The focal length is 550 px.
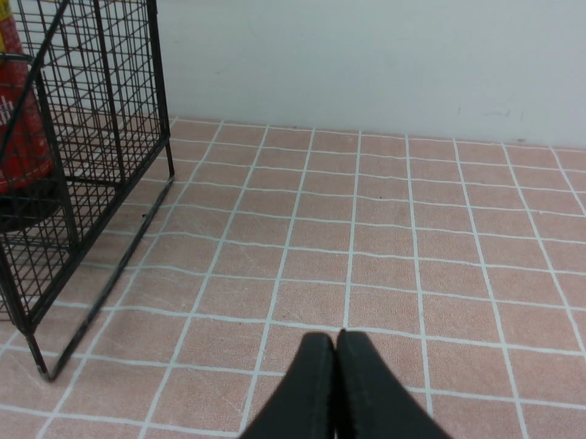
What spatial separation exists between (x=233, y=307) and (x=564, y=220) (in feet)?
0.95

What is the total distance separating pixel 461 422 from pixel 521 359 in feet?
0.22

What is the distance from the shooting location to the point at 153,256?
40.7 cm

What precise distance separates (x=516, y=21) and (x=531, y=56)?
3.9 centimetres

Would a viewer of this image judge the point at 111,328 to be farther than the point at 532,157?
No

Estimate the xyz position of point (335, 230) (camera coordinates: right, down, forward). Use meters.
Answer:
(0.034, 0.009, 0.441)

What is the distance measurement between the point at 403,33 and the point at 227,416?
402mm

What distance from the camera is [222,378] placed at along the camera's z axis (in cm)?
31.5

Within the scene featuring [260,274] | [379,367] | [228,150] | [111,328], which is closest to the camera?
[379,367]

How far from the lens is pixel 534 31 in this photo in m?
0.52

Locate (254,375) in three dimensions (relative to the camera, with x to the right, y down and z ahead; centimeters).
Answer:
(-2.2, 8.9, 31.7)

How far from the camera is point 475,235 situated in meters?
0.44

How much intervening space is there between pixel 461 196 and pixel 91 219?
306 mm

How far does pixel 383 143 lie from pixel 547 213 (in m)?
0.18

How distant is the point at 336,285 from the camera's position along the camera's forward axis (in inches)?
15.16

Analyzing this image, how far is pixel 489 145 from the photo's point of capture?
0.58 m

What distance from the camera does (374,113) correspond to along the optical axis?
0.59m

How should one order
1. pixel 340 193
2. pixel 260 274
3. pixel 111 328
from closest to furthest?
pixel 111 328 < pixel 260 274 < pixel 340 193

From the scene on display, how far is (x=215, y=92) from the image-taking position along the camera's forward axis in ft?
1.98

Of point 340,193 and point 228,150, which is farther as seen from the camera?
point 228,150

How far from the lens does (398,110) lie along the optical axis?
58.5cm

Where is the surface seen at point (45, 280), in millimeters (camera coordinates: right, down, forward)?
(-146, 37, 336)
